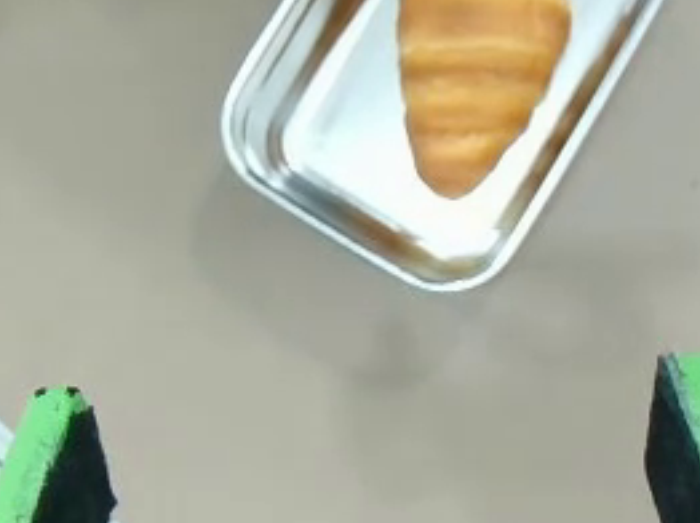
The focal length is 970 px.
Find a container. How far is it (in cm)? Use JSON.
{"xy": [313, 116], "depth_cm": 43.0}
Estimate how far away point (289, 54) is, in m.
0.403
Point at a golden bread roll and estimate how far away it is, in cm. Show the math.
Location: (484, 17)
Opposite edges: (399, 26), (567, 26)
Size in pixels = 567 - 399 = 168 px
Actual size ≈ 6.8 cm
Depth = focal length * actual size / size in pixels = 970 * 6.8 / 168 = 39.3 cm
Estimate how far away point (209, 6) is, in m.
0.447
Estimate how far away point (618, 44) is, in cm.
40.8
